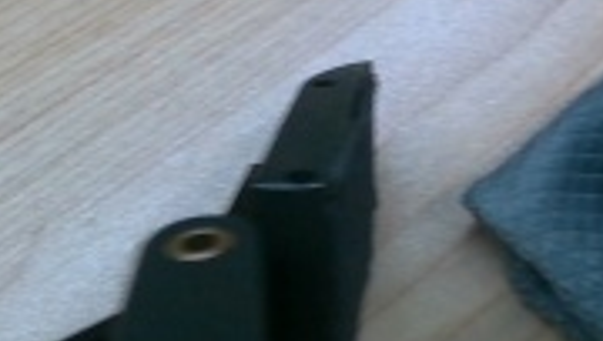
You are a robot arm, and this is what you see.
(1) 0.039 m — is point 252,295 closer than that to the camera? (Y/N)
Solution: N.
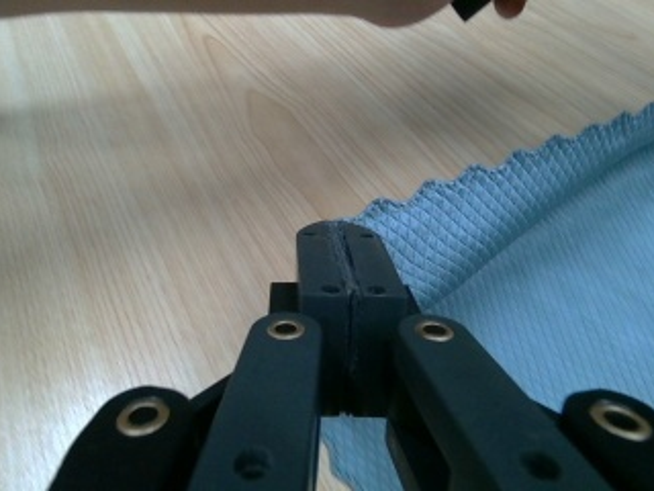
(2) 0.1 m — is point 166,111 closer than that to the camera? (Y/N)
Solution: N.
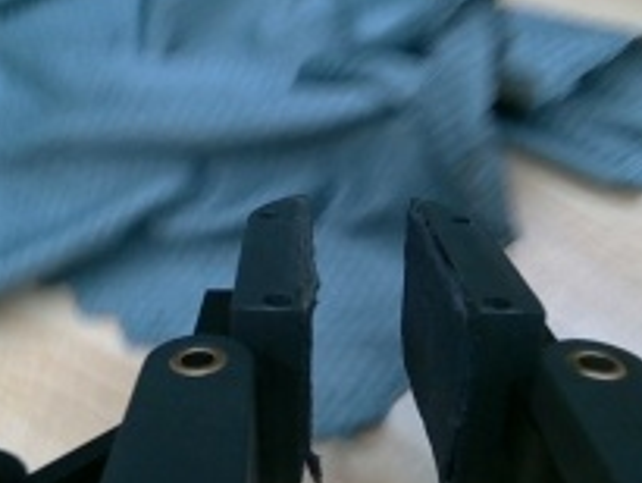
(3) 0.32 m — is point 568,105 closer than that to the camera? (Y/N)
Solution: Y.
